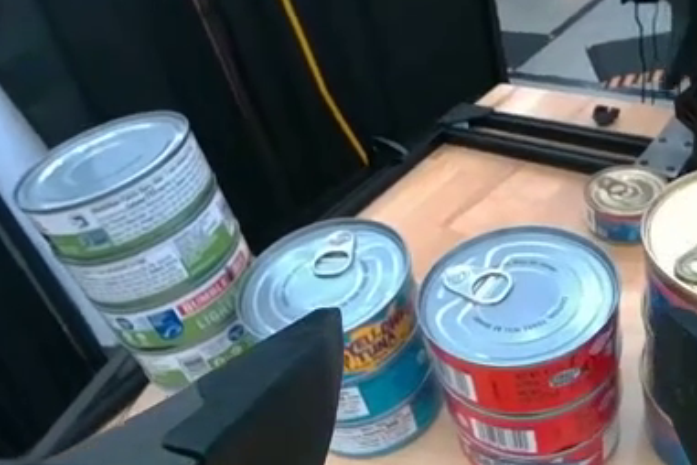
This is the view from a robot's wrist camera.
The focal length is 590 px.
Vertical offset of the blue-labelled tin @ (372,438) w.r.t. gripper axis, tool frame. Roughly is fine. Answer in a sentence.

Looking through the wrist camera, the vertical separation between the gripper's forward line and the blue-labelled tin @ (372,438) is 146 mm down.

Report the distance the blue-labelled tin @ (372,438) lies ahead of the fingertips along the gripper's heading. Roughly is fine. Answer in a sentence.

The blue-labelled tin @ (372,438) lies ahead of the gripper tips, along the gripper axis, by 153 mm.

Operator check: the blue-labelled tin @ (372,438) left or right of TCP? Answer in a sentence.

With respect to the fingers, the blue-labelled tin @ (372,438) is located on the left.

